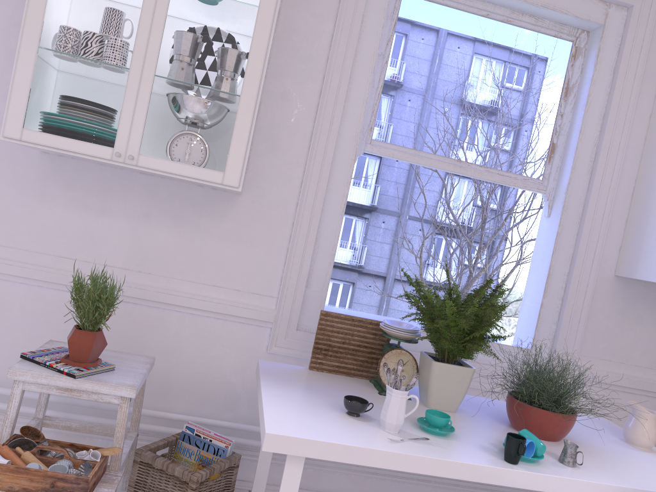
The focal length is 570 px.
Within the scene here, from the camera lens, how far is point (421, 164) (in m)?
2.67

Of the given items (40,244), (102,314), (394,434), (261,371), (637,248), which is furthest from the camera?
(637,248)

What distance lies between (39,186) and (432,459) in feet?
6.03

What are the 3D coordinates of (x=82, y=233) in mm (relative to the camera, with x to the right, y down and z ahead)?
(-1012, -52, 2346)

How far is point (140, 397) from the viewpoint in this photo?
86.4 inches

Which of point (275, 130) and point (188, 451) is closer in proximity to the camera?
point (188, 451)

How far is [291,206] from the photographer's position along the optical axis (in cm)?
246

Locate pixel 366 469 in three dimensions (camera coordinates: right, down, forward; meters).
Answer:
(0.18, 1.02, 2.58)

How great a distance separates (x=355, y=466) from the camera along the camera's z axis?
2.58 m

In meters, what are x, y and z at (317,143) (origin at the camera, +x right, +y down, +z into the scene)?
(-0.05, -0.44, 2.46)

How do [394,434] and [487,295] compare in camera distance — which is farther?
[487,295]

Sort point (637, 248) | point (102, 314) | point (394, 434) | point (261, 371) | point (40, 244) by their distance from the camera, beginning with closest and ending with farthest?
point (394, 434), point (102, 314), point (261, 371), point (40, 244), point (637, 248)

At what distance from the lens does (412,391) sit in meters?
2.20

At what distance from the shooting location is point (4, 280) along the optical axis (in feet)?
7.58

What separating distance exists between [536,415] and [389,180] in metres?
4.22

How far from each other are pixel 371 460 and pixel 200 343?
3.76ft

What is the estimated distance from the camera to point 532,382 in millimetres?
2022

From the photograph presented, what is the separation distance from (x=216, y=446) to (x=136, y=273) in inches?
30.9

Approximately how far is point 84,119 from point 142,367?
899mm

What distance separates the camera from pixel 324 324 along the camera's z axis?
2206 millimetres

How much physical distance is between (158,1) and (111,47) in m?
0.22

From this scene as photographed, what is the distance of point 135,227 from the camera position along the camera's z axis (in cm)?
237

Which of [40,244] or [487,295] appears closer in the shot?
[487,295]
